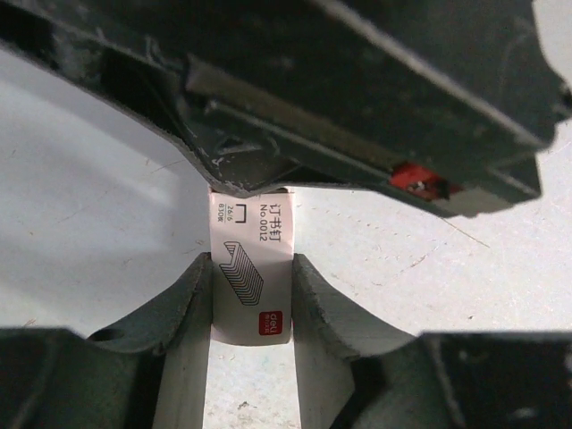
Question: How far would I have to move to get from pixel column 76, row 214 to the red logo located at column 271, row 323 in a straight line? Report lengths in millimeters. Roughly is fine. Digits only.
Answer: 88

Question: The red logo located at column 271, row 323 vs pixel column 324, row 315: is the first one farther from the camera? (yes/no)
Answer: yes

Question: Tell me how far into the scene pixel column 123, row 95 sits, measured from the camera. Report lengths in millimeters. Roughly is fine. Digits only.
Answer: 65

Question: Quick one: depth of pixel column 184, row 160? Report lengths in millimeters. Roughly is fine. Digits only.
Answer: 144

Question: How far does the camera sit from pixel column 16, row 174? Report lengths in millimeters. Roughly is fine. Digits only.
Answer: 144

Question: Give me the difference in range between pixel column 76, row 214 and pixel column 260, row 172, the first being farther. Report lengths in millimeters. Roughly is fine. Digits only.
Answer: 51

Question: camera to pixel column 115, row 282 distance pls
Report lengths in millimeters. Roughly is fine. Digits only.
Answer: 153

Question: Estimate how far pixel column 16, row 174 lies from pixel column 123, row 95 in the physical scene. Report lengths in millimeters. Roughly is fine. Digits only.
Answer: 111

